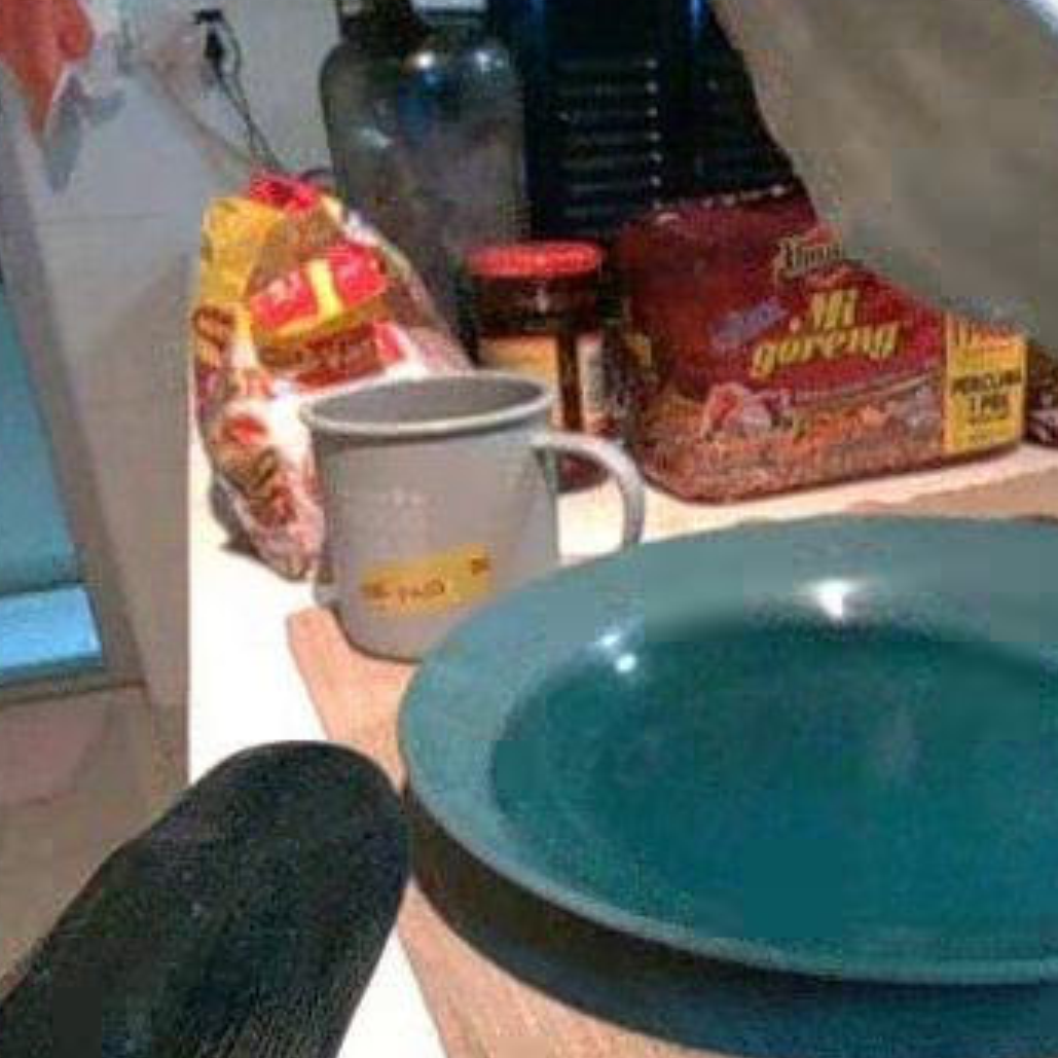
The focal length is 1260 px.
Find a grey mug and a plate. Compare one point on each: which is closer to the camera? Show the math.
Grey mug: at (448, 507), depth ~ 38.7 cm
Plate: at (923, 741), depth ~ 32.5 cm
Depths: 32.5 < 38.7
Closer to the camera: plate
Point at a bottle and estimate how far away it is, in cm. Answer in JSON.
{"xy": [421, 94], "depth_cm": 55.1}
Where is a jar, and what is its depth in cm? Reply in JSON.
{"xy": [538, 291], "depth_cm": 54.5}
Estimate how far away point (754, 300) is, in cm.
52.2
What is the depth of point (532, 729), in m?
0.320
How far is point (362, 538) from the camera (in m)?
0.397
